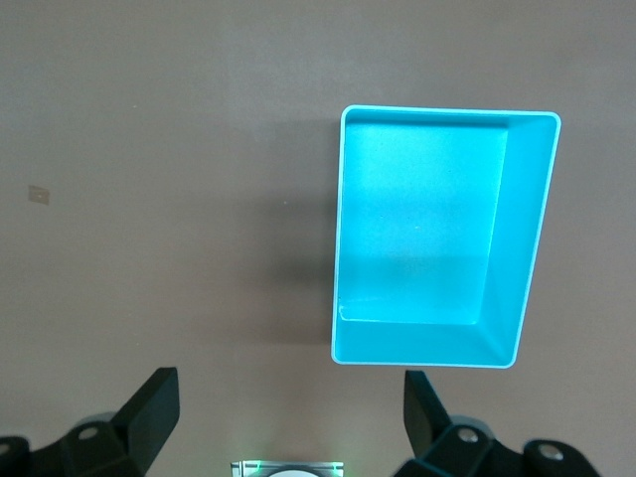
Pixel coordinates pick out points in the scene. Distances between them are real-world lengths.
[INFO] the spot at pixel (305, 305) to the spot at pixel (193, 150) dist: 28 cm.
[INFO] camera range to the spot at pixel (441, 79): 50 cm.
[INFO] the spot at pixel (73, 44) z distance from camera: 49 cm.
